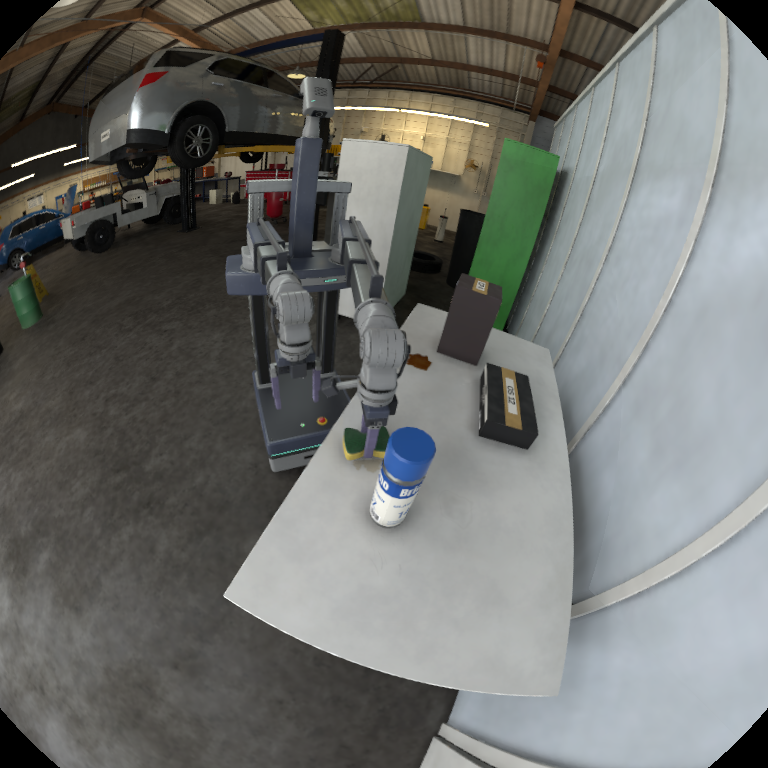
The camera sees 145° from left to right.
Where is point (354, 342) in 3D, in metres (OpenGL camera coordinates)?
(-0.242, 0.341, -2.467)

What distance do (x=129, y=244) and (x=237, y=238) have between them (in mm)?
2768

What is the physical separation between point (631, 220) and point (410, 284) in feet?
9.95

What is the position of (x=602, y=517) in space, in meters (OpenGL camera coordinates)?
(0.588, -0.359, -0.611)

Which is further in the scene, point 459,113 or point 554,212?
point 459,113

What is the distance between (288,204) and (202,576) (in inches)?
386.98

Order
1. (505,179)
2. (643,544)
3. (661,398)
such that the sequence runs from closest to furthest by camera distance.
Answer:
(643,544), (661,398), (505,179)

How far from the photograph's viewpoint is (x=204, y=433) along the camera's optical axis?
153.5 cm

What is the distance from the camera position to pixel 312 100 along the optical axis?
65.7cm

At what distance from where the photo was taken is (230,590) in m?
0.36

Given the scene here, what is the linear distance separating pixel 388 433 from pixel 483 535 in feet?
0.95

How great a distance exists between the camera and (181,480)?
1280mm

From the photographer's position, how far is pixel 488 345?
1.07m

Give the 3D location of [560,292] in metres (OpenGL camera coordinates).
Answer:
(1.093, 0.566, -1.598)

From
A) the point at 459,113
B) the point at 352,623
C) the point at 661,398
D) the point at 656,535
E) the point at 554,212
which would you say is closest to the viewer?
the point at 352,623

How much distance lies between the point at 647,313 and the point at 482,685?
1.01 metres

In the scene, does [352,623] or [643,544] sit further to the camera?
[643,544]

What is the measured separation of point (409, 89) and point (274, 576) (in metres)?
9.64

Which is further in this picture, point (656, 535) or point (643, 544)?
point (643, 544)

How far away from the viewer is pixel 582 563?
59.8cm

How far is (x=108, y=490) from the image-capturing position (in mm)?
1087

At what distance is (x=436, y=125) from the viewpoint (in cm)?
595.5

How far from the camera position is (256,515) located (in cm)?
125.0
